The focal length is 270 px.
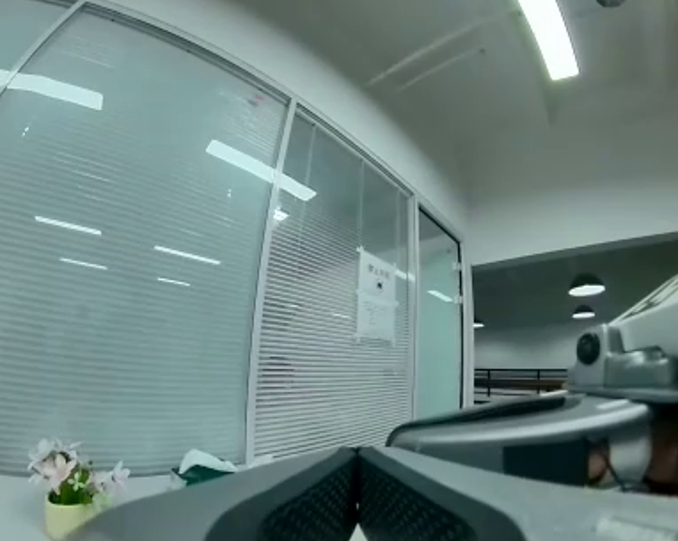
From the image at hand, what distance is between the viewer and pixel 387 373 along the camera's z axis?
1312 mm

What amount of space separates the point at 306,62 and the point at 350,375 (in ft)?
5.468

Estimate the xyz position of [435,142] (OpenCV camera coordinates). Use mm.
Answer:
(848, -1160, 2258)

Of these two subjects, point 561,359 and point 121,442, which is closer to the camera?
point 121,442

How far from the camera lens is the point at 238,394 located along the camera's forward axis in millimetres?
791

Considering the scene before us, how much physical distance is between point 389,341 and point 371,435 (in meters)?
0.493

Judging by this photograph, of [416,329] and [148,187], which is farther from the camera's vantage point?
[416,329]

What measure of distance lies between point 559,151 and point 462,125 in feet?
3.034

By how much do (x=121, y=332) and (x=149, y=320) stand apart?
87mm

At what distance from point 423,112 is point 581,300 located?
13.320 feet

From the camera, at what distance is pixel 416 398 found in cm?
143.0

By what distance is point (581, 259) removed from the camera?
116.29 inches

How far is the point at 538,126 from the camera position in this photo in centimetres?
212.6

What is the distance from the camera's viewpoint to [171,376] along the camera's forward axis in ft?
2.191

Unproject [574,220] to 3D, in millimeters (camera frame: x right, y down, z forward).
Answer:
(1866, -462, 1750)

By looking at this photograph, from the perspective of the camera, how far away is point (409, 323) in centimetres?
152.2

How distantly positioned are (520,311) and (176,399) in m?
4.993

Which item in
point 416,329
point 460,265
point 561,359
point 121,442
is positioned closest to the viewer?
point 121,442

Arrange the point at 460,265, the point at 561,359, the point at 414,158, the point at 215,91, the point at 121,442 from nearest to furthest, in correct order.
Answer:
the point at 121,442, the point at 215,91, the point at 414,158, the point at 460,265, the point at 561,359

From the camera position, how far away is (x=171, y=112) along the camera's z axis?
81.3 cm

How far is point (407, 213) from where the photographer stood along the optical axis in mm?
1740

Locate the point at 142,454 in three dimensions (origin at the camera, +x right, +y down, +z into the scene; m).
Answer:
(-0.562, 0.498, 0.546)

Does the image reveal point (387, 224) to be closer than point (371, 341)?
No
